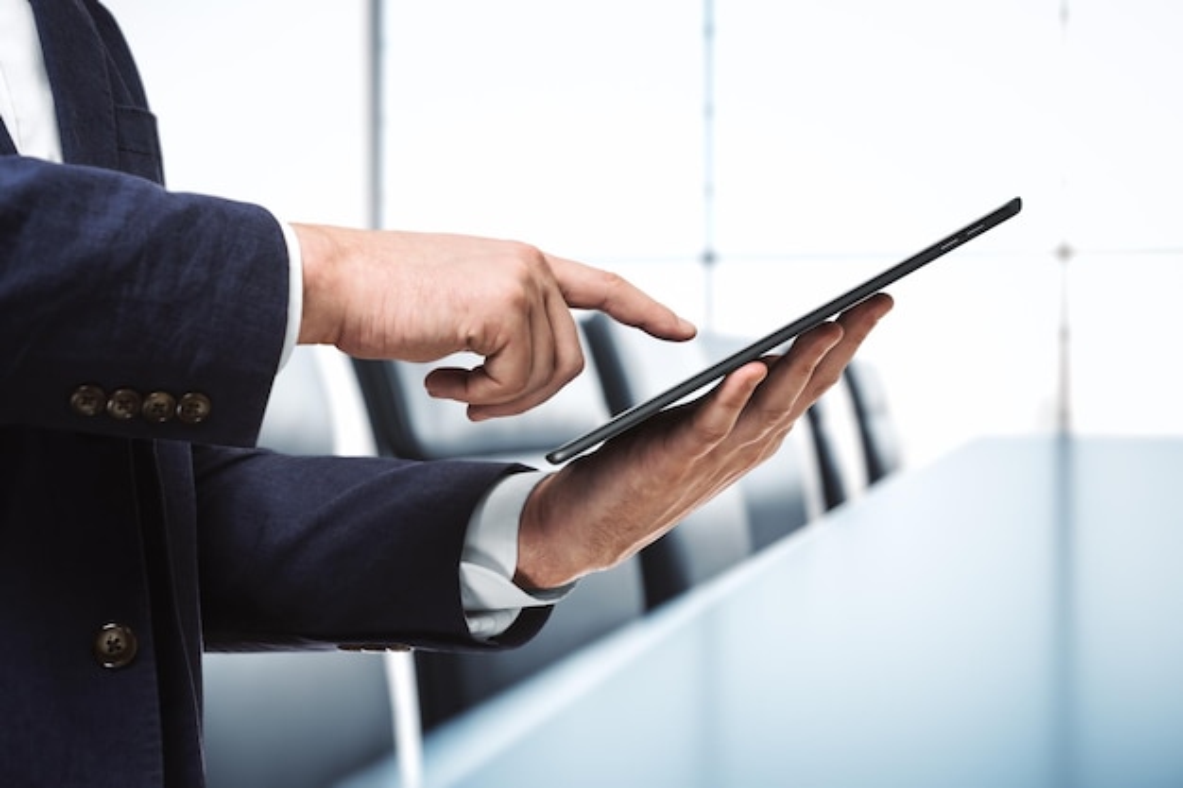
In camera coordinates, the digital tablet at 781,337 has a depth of 0.817 meters.
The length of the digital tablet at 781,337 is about 0.235 meters.
